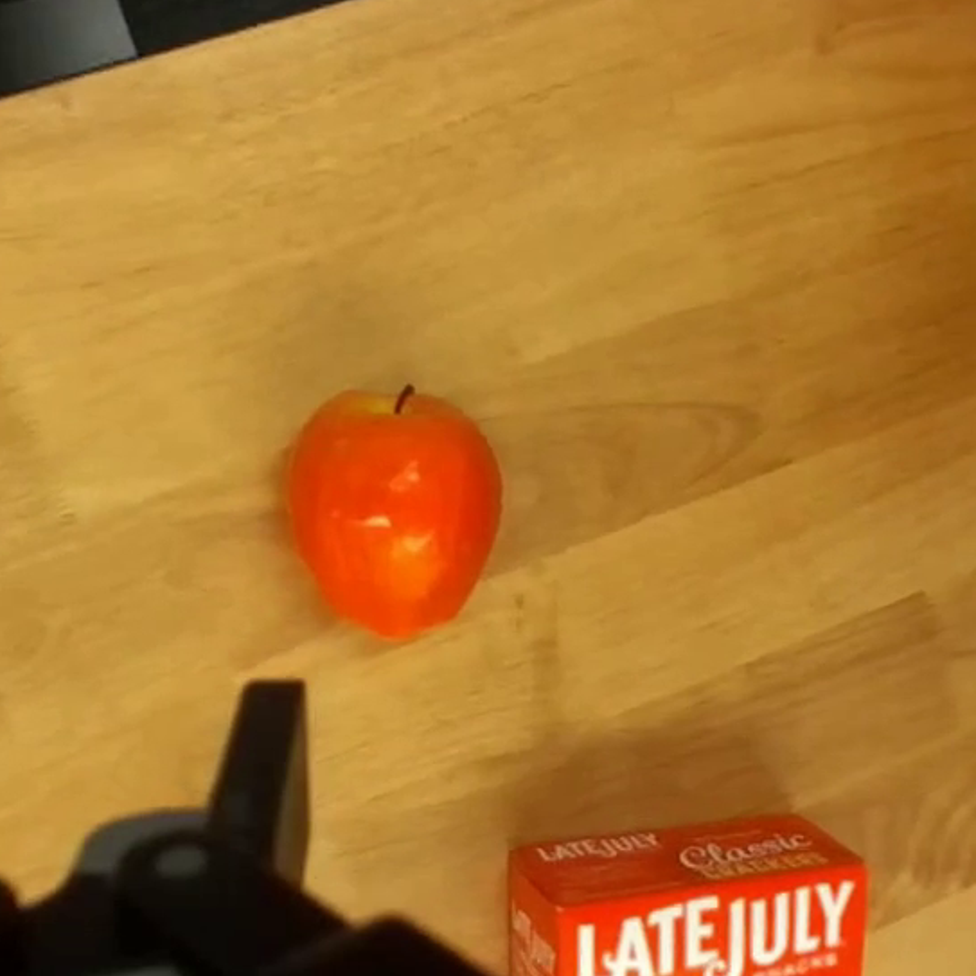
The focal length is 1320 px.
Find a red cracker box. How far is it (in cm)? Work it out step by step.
Pixel: (705, 915)
Opposite edges: (511, 937), (866, 912)
Size in pixels = √((866 − 511)² + (937 − 912)²) = 356 px
Physical size ≈ 14.4 cm
Depth = focal length × physical size / size in pixels = 1320 × 14.4 / 356 = 53.4 cm
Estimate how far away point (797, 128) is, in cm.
52.1
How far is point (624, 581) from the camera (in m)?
0.54
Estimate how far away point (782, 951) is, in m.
0.53
